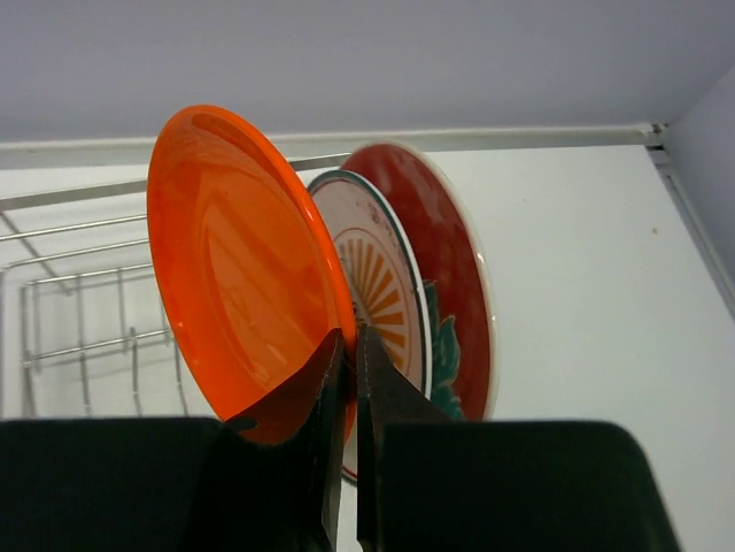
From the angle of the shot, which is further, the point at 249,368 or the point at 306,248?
the point at 249,368

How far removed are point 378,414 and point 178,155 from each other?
15.6 cm

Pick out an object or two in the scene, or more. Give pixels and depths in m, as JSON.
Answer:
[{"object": "white sunburst plate", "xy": [385, 276], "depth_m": 0.267}, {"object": "teal-and-red plate", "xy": [454, 276], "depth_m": 0.218}, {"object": "plain orange plate", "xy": [230, 265], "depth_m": 0.209}]

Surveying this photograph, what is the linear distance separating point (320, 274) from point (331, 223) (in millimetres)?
161

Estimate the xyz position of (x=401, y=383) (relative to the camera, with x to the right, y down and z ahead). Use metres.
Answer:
(0.007, 0.022, 0.096)

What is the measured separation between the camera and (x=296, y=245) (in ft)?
0.58

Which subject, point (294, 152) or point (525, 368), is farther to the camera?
point (294, 152)

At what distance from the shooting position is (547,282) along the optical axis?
1.532 ft

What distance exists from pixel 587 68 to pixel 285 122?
1.098ft

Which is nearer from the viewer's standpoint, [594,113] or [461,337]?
[461,337]

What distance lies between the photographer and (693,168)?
23.40 inches

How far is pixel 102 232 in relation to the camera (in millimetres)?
407

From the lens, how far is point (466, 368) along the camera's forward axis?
8.49 inches

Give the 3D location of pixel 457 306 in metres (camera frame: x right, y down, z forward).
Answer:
(0.042, 0.013, 0.219)

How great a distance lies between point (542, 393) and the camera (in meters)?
0.41

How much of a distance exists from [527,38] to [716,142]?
31.6 cm

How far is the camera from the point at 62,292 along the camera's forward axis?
1.243 feet

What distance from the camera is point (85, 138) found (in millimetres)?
451
